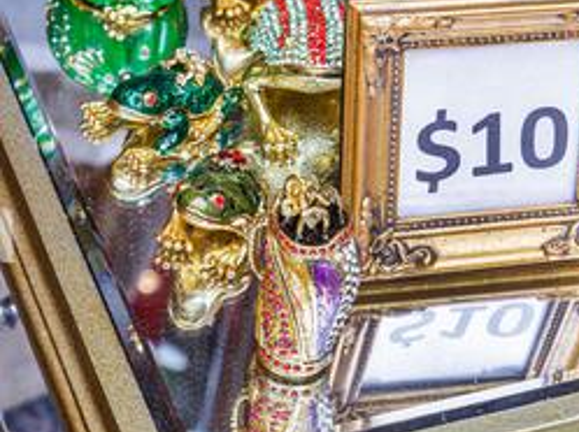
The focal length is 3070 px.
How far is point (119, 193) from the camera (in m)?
0.912
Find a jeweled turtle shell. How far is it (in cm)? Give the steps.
Pixel: (301, 31)
Opposite edges: (249, 31), (342, 33)
Span in pixels = √((342 - 249)² + (33 - 31)²) = 93 px
Actual span ≈ 2.9 cm
Distance from the camera = focal length · actual span / span in pixels = 3070 · 2.9 / 93 = 95.7 cm
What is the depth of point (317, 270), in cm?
83.6
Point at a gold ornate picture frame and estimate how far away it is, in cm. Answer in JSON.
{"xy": [463, 66], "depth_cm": 85.1}
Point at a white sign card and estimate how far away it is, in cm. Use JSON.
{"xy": [491, 126], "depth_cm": 85.8}
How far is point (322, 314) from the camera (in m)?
0.845
